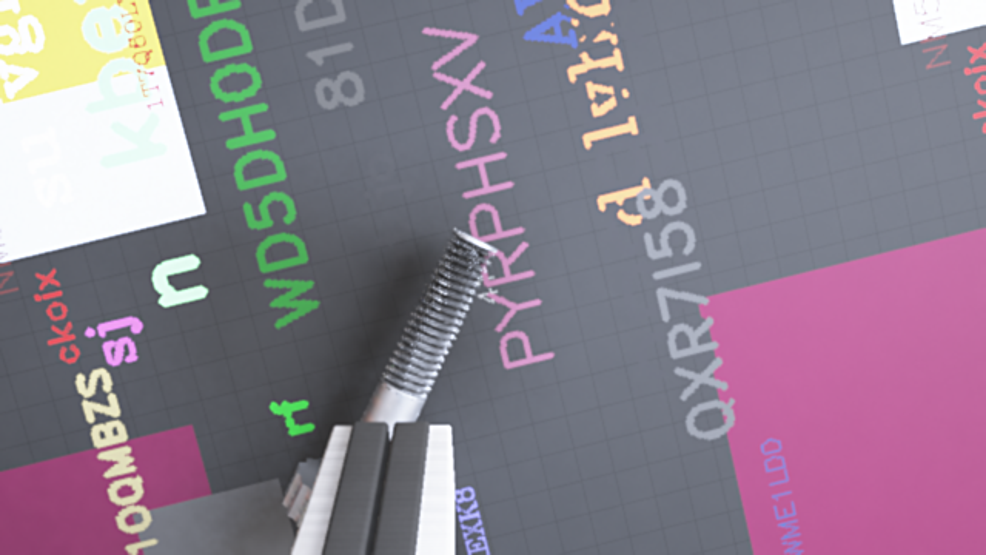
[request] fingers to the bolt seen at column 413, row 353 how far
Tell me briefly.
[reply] roughly 3.0 cm
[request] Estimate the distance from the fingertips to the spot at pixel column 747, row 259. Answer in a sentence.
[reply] It measures 10.3 cm.
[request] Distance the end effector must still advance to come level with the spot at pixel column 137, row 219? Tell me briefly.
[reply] Around 5.8 cm forward.
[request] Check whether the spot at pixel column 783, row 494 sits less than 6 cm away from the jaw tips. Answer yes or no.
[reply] No.
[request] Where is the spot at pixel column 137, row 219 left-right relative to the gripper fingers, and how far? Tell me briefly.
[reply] Roughly 6.9 cm to the left.
